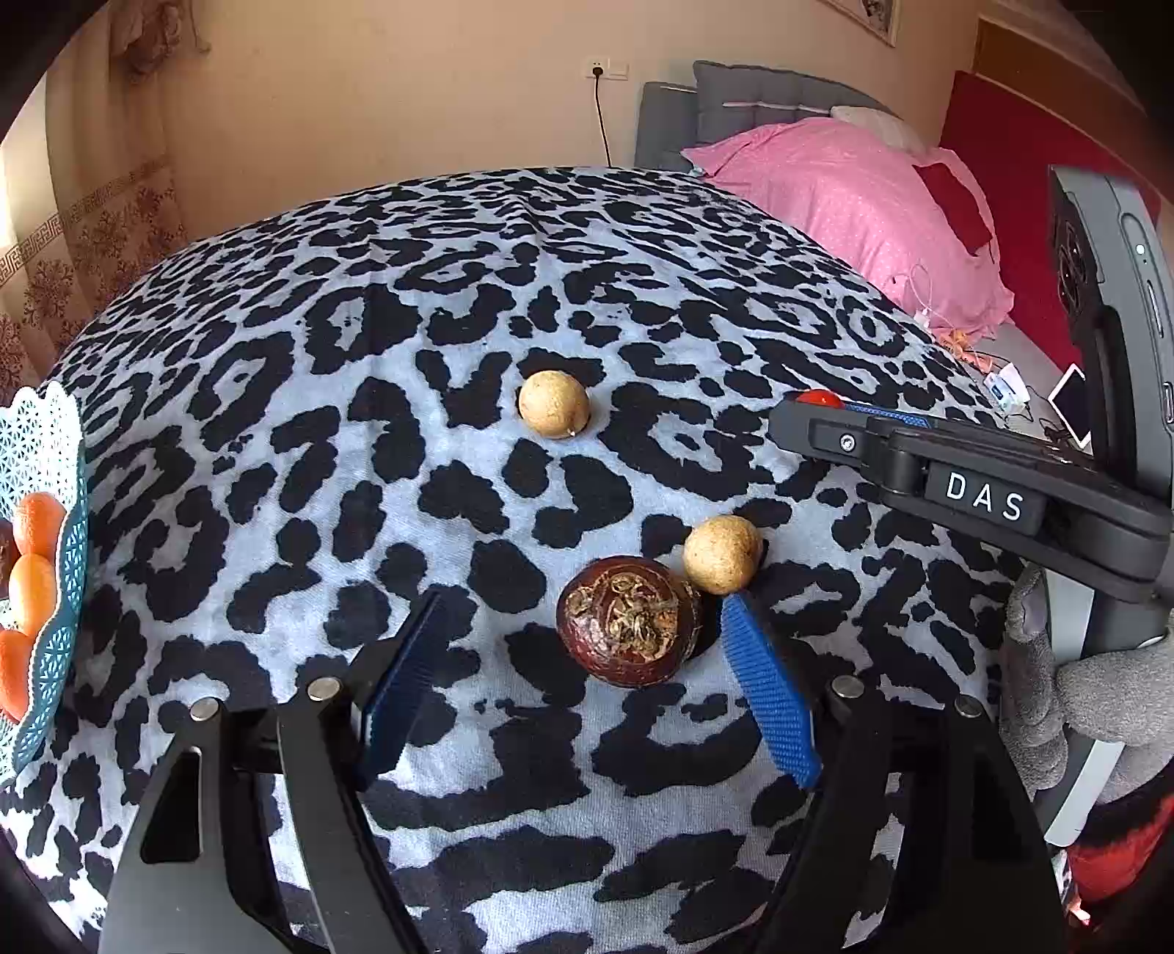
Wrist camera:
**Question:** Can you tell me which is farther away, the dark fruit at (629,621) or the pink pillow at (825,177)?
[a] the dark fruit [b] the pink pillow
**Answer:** [b]

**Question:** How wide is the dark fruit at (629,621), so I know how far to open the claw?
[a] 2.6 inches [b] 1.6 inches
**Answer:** [b]

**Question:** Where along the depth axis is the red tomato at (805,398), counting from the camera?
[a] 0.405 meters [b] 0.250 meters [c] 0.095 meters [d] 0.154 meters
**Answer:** [d]

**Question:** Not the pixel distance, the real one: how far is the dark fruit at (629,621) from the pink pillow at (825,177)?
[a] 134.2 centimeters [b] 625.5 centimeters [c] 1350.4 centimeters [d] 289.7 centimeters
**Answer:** [a]

